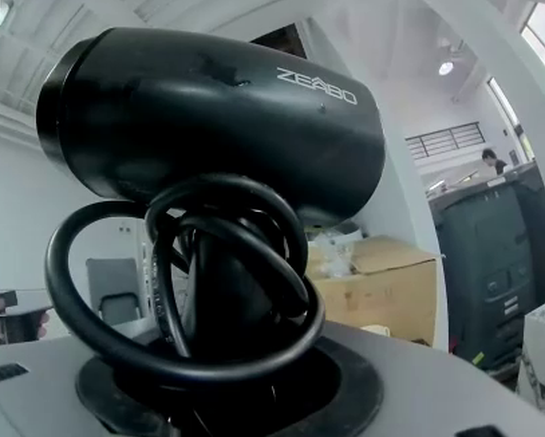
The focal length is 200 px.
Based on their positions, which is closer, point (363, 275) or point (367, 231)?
point (363, 275)

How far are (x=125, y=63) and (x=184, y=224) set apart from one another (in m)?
0.072

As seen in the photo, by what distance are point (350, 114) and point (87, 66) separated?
0.385ft

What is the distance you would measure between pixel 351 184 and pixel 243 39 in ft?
5.338

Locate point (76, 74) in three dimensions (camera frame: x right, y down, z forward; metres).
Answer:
(-0.076, -0.058, 0.047)

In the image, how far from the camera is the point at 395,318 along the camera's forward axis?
57.5 cm

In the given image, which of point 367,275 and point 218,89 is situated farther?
point 367,275

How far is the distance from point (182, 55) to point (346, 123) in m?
0.076

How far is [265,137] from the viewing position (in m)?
0.078

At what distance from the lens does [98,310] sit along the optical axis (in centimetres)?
149.3

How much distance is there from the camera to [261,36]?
1293 millimetres

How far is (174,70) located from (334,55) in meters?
1.413

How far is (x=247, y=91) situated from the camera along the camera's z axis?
0.072m

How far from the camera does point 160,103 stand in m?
0.061

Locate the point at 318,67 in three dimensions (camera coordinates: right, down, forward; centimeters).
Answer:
(2.5, -7.5, 8.8)

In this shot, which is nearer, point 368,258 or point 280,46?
point 368,258

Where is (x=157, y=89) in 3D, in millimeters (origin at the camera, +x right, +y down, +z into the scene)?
(-42, -49, 60)

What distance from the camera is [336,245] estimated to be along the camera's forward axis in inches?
31.03

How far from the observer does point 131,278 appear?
78.62 inches

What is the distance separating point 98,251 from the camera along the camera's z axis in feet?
5.784

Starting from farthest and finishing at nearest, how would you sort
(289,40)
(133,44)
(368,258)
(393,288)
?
1. (289,40)
2. (368,258)
3. (393,288)
4. (133,44)

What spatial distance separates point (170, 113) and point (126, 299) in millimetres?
2567

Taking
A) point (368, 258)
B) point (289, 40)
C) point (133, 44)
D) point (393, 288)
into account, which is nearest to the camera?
point (133, 44)
